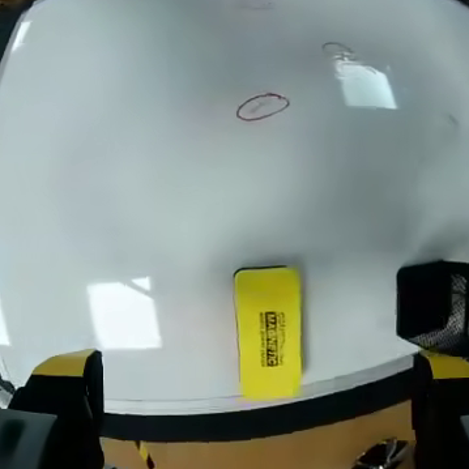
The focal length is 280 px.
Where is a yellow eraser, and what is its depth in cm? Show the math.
Location: (267, 293)
Edge pixels: (238, 334), (301, 331)
Size in pixels = √((301 − 238)² + (334 − 331)²) = 63 px
Actual size ≈ 4.8 cm
Distance = focal length × actual size / size in pixels = 280 × 4.8 / 63 = 21.3 cm
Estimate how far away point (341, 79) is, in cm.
24.3
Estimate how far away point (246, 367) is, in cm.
19.8
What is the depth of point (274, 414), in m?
0.23
